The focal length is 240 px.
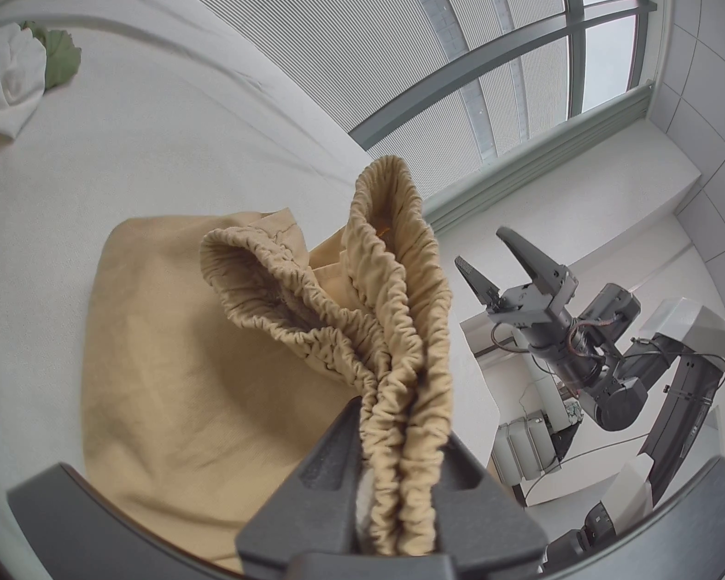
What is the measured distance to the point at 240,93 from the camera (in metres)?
0.36

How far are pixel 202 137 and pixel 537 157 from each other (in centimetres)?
202.8

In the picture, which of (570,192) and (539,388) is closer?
(570,192)

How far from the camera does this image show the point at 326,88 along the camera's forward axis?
36.56 inches

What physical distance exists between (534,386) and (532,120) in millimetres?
2219

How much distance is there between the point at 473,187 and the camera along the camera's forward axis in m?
1.53

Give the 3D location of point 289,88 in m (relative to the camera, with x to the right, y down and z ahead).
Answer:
(-0.261, -0.673, 0.633)

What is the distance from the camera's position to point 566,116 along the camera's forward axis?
1120 mm

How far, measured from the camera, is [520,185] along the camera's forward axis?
1.57m

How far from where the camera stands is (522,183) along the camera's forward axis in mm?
1557

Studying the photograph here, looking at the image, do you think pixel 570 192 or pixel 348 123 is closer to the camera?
pixel 348 123

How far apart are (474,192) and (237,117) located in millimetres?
1700

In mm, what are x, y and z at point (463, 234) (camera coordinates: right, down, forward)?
(838, -458, 1836)

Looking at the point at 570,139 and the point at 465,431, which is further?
the point at 570,139

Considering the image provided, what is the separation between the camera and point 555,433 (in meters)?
1.50

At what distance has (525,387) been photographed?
75.21 inches

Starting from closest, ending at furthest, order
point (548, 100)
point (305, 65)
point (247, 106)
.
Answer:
point (247, 106)
point (305, 65)
point (548, 100)

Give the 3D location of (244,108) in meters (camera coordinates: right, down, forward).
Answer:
(-0.230, -0.336, 0.353)

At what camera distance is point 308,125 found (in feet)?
1.96

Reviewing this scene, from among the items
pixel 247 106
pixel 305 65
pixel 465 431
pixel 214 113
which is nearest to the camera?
pixel 214 113

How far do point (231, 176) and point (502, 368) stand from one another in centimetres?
254.0

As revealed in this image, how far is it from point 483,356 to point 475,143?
1858 mm

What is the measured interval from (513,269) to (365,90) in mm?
1594
